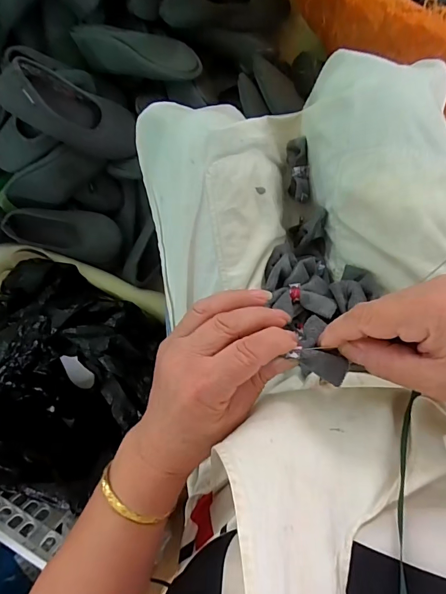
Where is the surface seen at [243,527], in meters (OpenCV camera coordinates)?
(0.009, 0.107, 0.180)

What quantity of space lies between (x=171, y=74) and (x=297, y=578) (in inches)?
27.32

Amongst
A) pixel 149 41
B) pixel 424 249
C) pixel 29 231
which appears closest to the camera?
pixel 424 249

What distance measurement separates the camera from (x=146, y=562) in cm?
28.6

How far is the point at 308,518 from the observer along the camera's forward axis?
0.643 feet

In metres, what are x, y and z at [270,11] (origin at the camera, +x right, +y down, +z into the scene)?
(0.092, -0.556, 0.755)

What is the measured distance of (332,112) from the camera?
0.368 m

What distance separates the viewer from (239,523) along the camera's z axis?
7.15 inches

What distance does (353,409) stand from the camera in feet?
0.895

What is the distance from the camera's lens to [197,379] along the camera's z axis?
238 mm

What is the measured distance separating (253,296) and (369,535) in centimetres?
15.4

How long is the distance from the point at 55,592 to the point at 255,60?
759mm

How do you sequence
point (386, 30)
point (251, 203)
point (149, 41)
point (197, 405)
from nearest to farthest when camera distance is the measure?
point (197, 405) → point (251, 203) → point (386, 30) → point (149, 41)

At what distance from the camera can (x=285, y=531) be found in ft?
0.605

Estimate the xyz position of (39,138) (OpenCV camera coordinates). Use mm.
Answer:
(-340, -295, 718)

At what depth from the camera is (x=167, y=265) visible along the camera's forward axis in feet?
1.313

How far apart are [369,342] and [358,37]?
1.747 ft

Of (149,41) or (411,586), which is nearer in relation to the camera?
(411,586)

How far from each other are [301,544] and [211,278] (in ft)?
0.798

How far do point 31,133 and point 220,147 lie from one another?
51.8cm

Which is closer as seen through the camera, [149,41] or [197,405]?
[197,405]

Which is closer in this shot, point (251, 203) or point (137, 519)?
point (137, 519)

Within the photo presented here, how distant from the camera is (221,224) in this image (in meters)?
0.375
